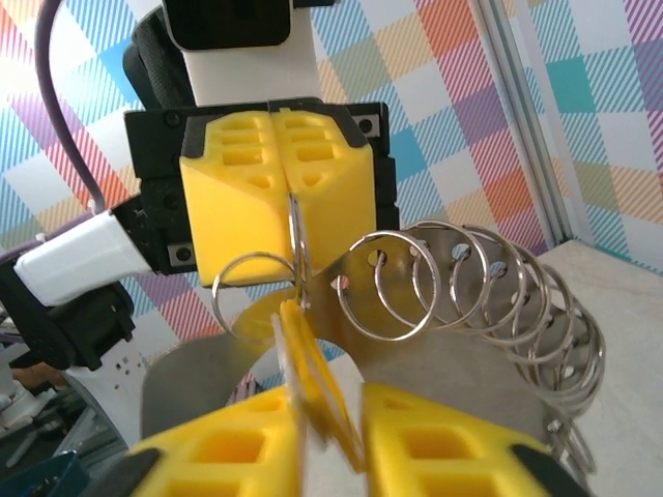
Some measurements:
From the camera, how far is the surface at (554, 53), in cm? Estimated at 63.3 cm.
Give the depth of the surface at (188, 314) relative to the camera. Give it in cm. Somewhere near 83.3 cm.
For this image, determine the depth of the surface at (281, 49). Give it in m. 0.144 m from the camera.
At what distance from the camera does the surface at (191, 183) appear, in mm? Maybe 98 mm.
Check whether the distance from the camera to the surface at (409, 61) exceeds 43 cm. yes
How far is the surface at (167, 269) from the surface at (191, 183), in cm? Approximately 8.2 cm.
